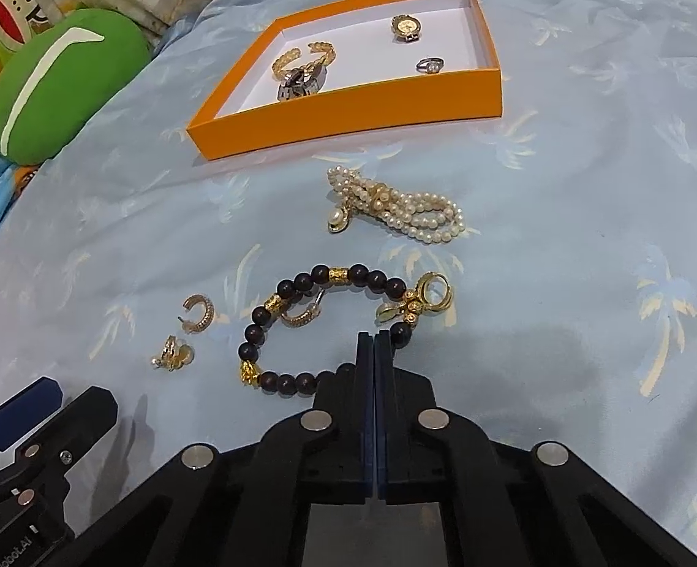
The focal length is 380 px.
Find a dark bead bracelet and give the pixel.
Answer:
(335, 324)

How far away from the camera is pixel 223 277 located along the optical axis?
0.181 metres

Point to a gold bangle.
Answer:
(305,56)

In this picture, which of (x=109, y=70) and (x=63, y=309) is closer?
(x=63, y=309)

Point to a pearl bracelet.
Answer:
[403, 207]

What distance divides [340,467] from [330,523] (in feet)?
0.181

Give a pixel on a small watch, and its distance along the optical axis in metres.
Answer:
[406, 25], 0.263 metres

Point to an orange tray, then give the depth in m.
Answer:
(348, 116), 0.204 m

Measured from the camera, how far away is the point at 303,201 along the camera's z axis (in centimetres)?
19.2

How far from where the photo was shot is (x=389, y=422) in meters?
0.082

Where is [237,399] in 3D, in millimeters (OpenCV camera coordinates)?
(-45, 47, 144)

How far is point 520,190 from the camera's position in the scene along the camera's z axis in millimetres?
153

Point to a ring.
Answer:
(432, 65)

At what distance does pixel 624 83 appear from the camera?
6.50 inches

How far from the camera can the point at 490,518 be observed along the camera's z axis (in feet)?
0.171

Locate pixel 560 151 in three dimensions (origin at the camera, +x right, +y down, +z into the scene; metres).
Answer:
(0.104, -0.063, 0.157)

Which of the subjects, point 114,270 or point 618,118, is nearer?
point 618,118

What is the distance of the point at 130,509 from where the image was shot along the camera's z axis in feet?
0.176

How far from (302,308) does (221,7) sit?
58.0cm

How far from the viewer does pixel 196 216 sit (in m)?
0.216

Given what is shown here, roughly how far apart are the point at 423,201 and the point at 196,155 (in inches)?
7.71

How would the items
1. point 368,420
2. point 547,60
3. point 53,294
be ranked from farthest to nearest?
point 53,294
point 547,60
point 368,420

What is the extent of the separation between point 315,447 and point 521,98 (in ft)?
0.695
